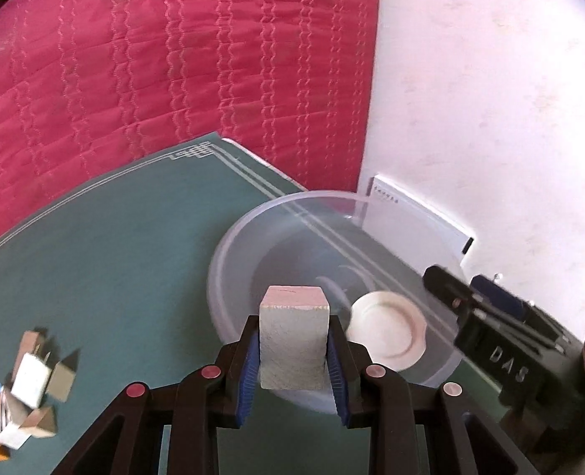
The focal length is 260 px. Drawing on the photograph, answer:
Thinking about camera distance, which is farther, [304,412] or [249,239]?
[249,239]

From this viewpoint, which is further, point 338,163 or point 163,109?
point 338,163

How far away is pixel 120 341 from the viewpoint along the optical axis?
170mm

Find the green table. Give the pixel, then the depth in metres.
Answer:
(106, 254), 0.241 metres

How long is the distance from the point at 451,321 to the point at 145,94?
1.829ft

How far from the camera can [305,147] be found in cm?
65.8

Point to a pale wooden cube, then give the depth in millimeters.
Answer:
[294, 338], 105 millimeters

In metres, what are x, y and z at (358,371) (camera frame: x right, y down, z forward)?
(0.022, 0.045, 0.076)

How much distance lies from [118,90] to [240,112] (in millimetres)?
265

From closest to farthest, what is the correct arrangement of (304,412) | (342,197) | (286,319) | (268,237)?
(286,319)
(304,412)
(268,237)
(342,197)

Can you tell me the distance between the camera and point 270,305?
106mm

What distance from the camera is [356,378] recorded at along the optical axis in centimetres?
7.1

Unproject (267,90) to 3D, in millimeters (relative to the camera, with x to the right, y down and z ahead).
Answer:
(-57, -329, 511)

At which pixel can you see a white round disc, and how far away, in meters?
[390, 330], 0.172 meters

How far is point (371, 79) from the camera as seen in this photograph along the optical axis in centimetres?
66.2

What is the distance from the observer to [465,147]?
0.564 metres

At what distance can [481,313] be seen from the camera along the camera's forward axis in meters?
0.089

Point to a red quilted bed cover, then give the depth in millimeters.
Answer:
[169, 66], 358 millimeters

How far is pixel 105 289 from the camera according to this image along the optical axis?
0.677 feet

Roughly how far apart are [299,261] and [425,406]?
193mm

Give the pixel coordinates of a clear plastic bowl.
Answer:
(252, 250)

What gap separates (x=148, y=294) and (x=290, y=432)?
0.557ft
